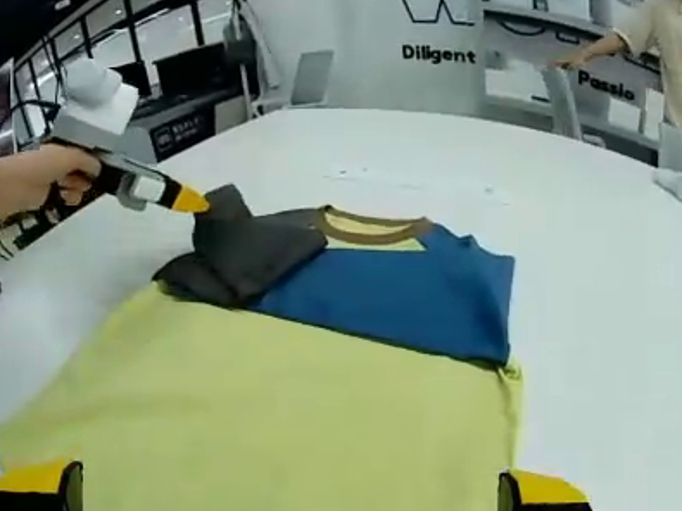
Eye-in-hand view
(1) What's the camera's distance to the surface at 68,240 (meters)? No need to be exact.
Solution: 0.47
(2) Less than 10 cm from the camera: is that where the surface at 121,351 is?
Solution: No.
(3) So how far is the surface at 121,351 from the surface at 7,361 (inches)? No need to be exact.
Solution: 6
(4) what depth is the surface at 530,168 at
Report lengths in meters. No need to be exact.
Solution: 0.61
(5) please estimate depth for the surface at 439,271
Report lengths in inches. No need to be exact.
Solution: 13
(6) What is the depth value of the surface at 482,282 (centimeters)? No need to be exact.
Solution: 31
